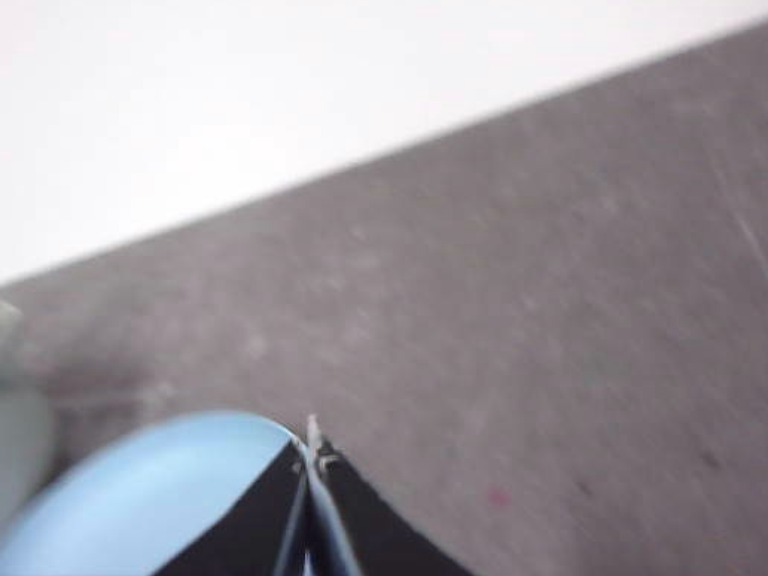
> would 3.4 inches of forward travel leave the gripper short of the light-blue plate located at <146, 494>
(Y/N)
Y
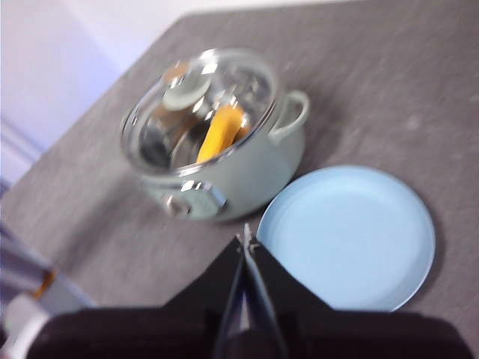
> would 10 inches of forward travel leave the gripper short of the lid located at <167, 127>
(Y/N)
Y
